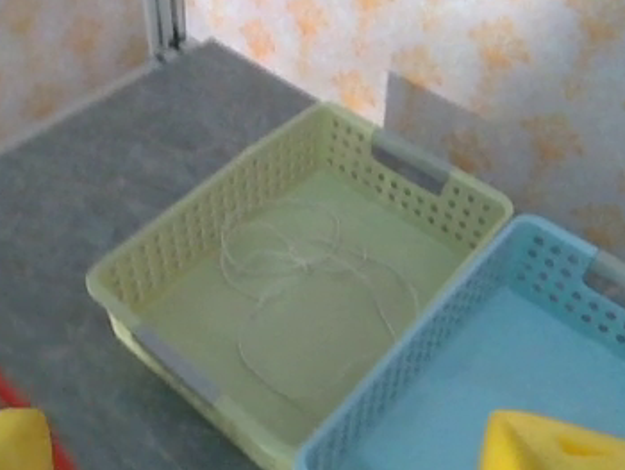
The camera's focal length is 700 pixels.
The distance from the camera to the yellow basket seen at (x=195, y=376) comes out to 46.6 cm.
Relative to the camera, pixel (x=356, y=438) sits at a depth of 51.3 cm.
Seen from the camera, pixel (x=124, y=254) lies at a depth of 53.0 cm.
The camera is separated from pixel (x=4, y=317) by 58.1 cm.
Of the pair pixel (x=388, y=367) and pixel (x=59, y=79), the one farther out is pixel (x=59, y=79).
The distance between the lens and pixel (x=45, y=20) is 75.0 cm.
